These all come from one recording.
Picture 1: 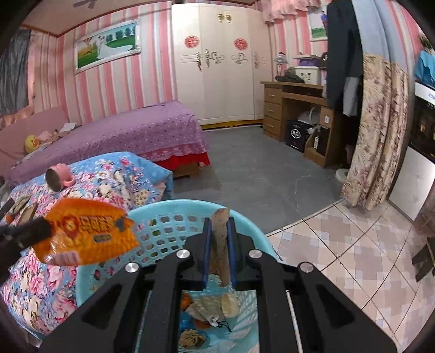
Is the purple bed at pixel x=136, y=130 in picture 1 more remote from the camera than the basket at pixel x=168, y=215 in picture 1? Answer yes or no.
yes
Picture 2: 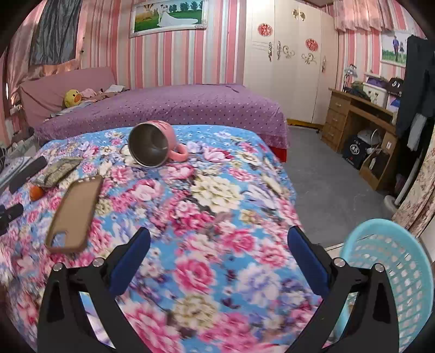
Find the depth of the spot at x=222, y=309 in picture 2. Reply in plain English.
10 cm, roughly.
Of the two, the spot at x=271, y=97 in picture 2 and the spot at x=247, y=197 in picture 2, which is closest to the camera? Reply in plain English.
The spot at x=247, y=197 in picture 2 is nearer the lens.
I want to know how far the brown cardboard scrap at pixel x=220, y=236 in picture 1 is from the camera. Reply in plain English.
Estimated at 11 cm.
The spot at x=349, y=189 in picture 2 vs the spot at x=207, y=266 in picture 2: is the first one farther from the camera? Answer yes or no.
yes
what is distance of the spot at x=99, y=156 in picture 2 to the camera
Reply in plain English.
That's 29 cm.
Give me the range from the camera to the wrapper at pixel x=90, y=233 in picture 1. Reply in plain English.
I'd say 12 cm.
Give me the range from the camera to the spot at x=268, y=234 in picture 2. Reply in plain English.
The depth is 17 cm.
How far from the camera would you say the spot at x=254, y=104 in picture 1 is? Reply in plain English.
The camera is 251 cm from the spot at x=254, y=104 in picture 1.
